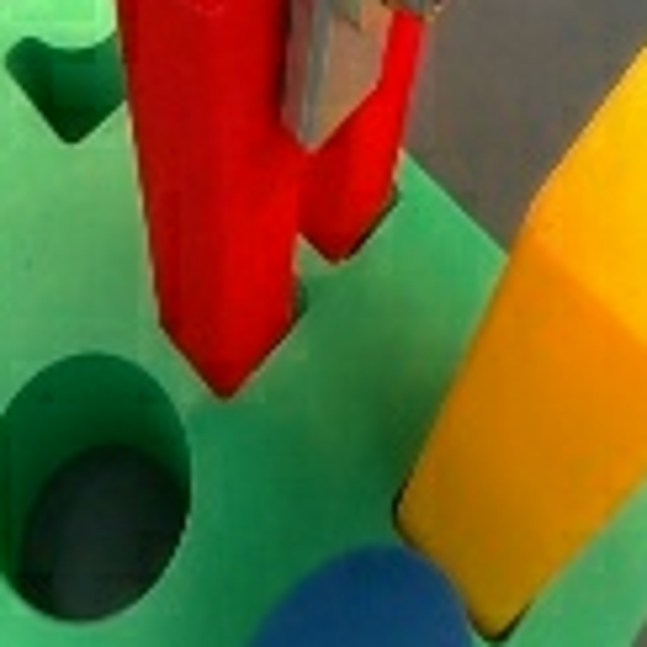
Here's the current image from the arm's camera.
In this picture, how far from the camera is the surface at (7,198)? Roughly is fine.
9 in
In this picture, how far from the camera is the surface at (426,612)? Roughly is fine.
6 in
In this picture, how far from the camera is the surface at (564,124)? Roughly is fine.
13 in
